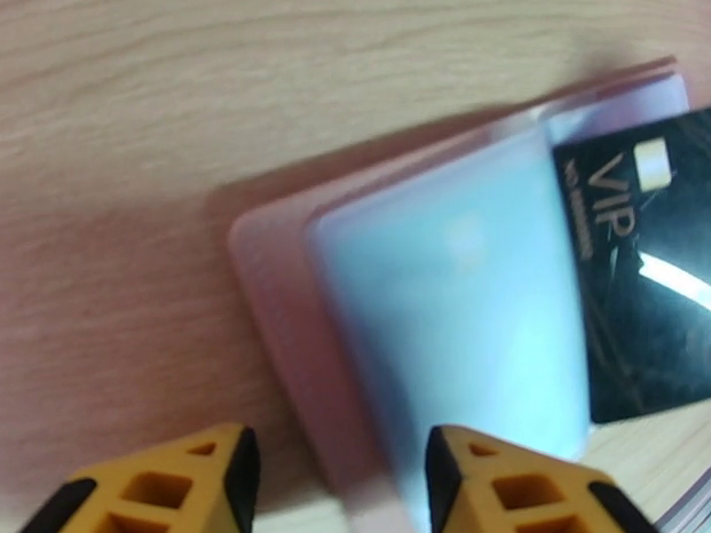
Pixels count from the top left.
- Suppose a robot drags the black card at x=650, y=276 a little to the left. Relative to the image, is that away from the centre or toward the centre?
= toward the centre
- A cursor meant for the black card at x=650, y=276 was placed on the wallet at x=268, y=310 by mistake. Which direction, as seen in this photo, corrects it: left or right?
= right
